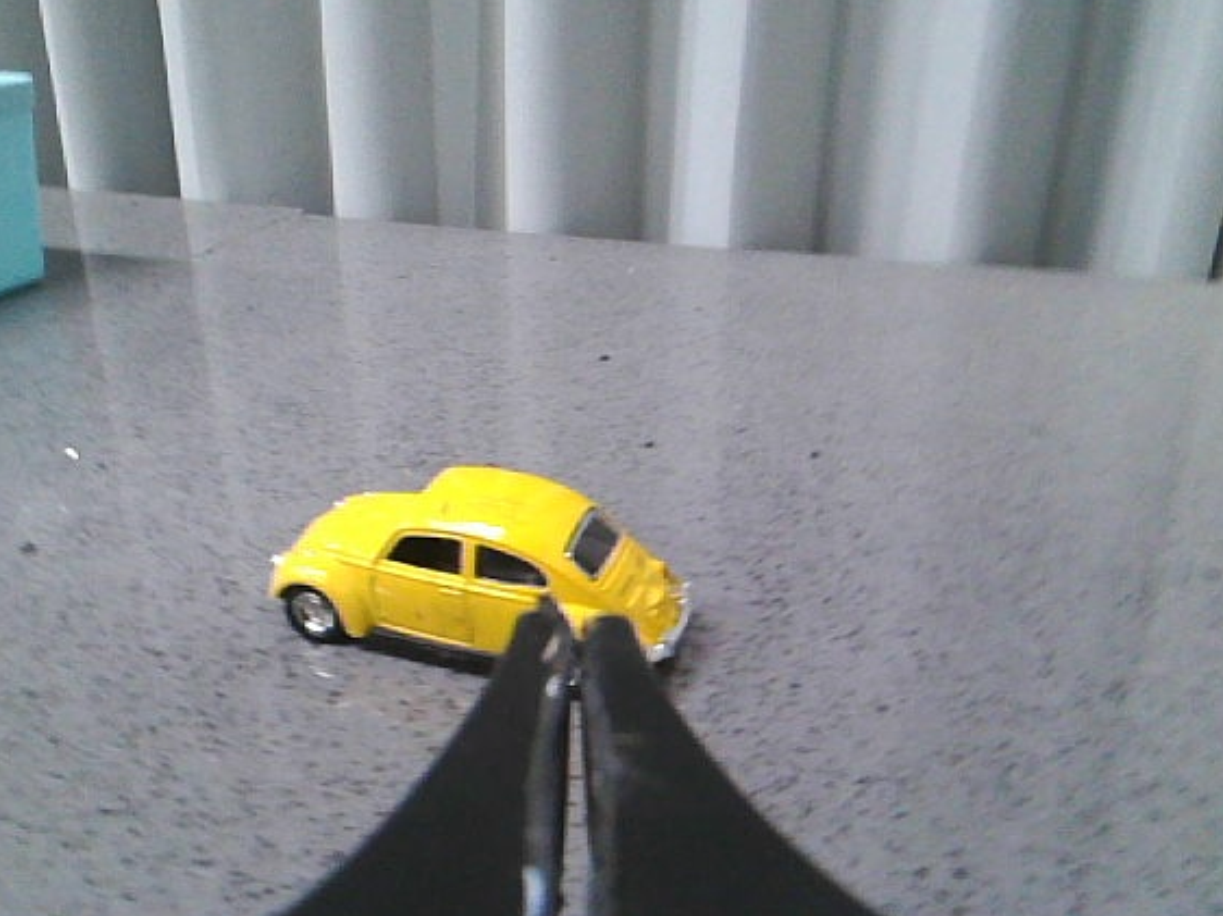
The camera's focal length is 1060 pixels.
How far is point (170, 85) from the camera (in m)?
0.732
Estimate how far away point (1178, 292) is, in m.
0.573
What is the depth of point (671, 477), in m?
0.368
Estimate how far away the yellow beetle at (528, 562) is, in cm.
28.0
